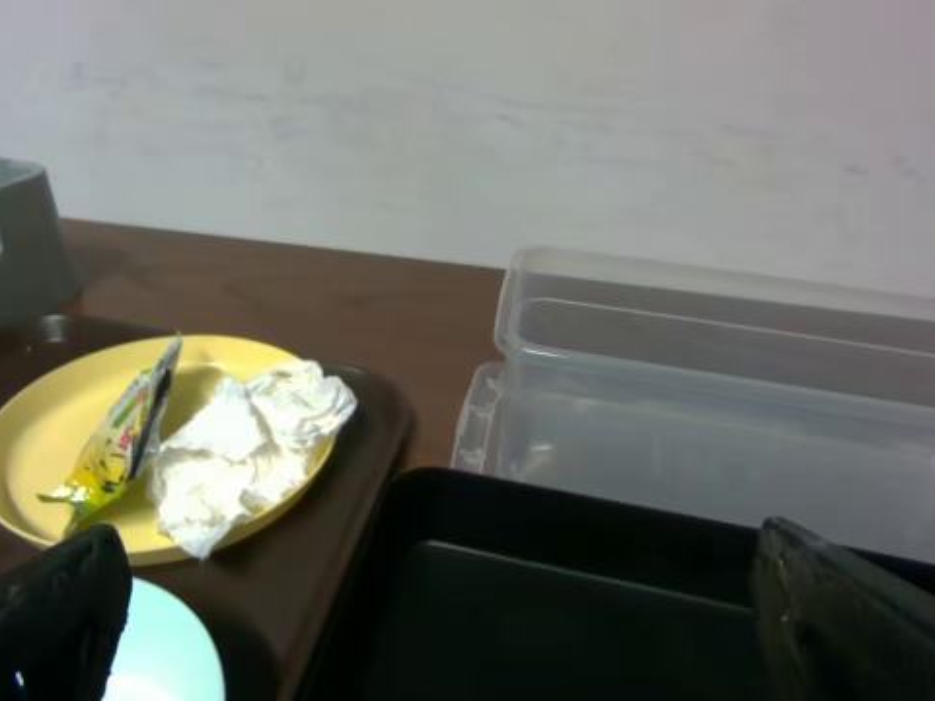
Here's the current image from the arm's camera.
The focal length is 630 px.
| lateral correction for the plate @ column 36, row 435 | 21.9 centimeters left. |
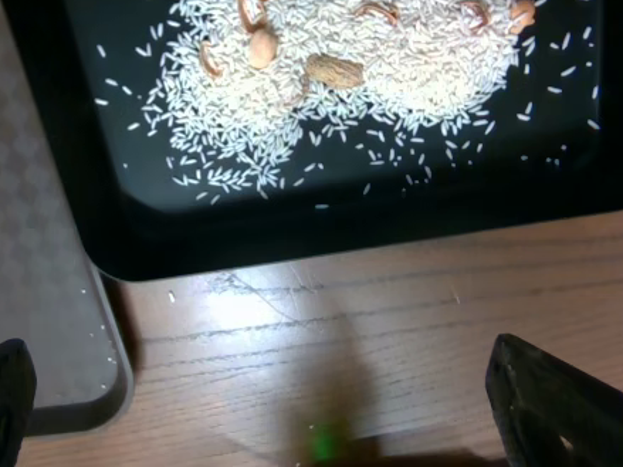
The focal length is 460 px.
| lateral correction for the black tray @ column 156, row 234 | 5.5 centimeters left. |
